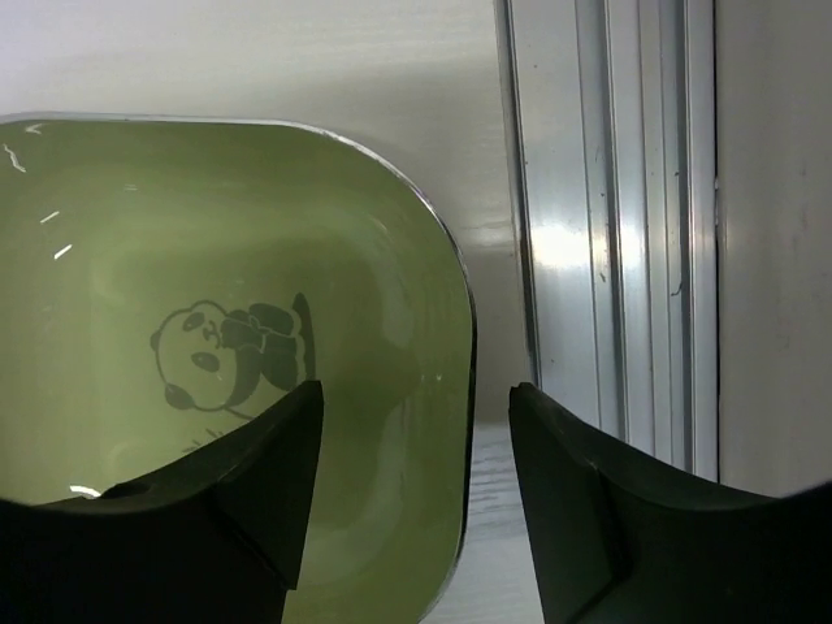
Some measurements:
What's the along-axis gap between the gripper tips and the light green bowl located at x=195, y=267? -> About 24 mm.
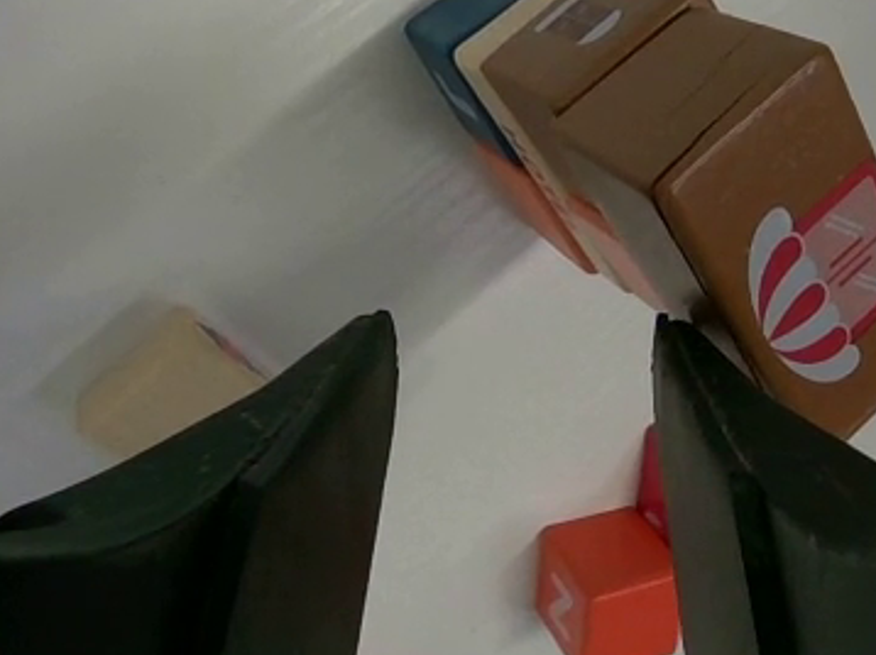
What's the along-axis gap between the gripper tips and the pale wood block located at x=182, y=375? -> About 17 mm.
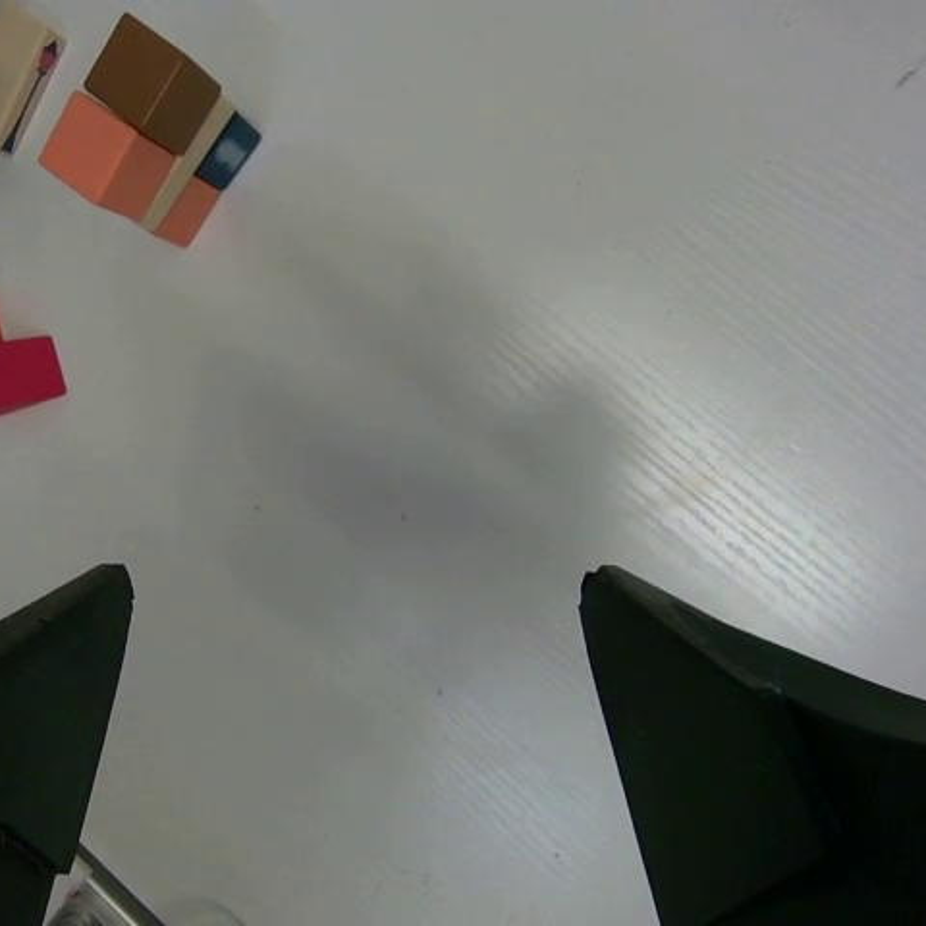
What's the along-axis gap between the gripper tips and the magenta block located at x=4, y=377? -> About 181 mm.
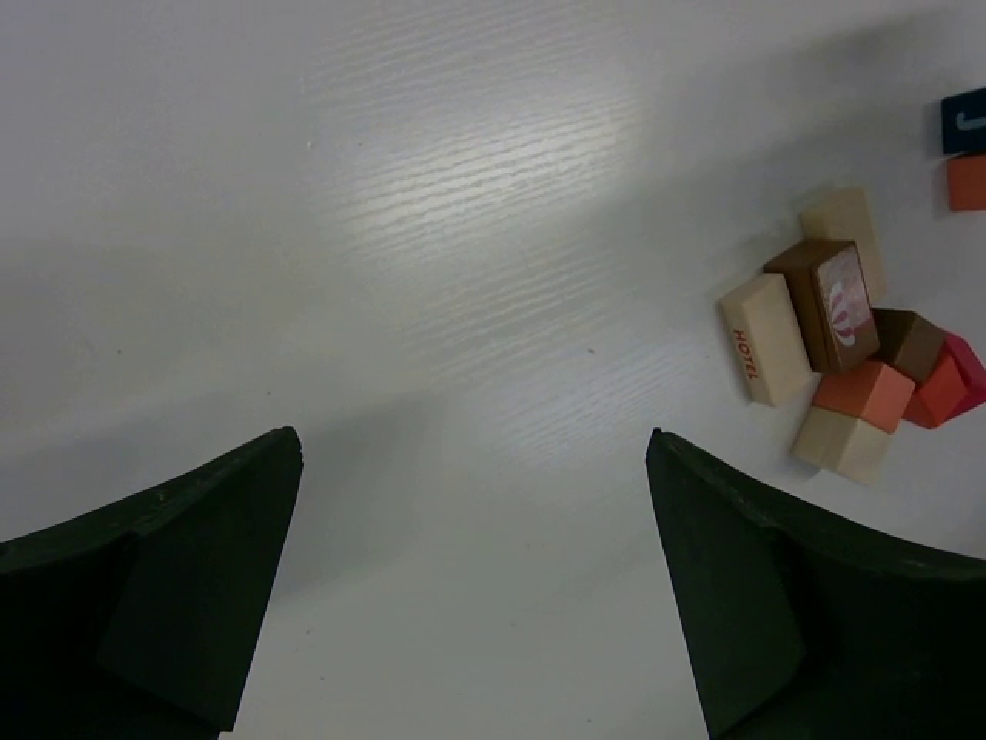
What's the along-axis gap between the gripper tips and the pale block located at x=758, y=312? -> About 120 mm.
